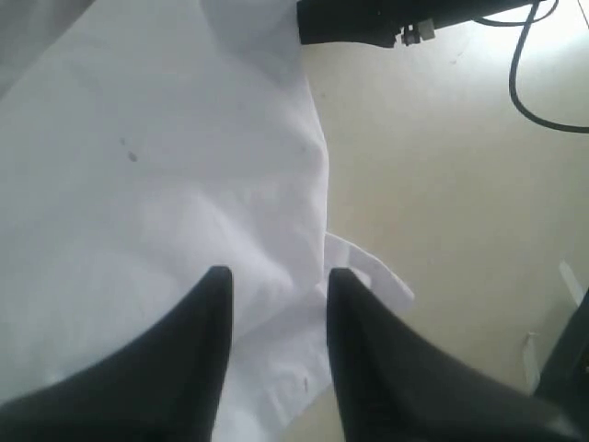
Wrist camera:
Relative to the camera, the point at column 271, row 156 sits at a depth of 30.8 cm.
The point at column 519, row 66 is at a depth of 48.7 cm.
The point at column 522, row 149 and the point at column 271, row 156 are 29.7 cm apart.
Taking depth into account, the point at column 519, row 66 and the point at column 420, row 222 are 23.7 cm apart.
